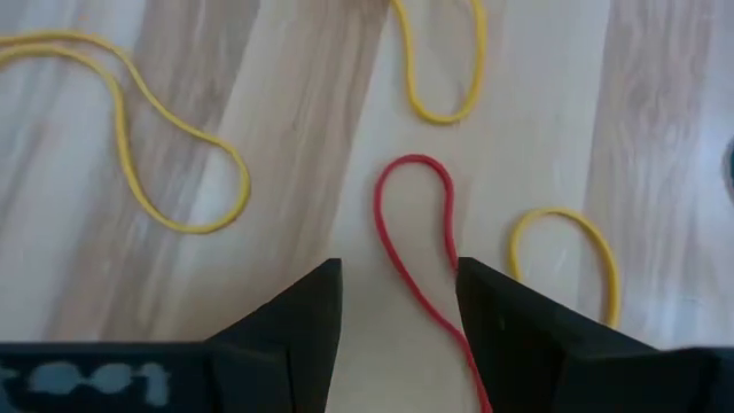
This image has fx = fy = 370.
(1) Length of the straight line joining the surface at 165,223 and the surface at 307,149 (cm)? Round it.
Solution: 5 cm
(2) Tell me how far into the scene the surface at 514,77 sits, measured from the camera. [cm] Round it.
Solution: 14 cm
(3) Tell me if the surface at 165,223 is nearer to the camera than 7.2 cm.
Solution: no
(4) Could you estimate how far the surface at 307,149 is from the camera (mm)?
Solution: 125 mm
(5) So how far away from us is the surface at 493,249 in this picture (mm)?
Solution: 130 mm
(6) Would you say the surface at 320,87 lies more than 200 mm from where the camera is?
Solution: no
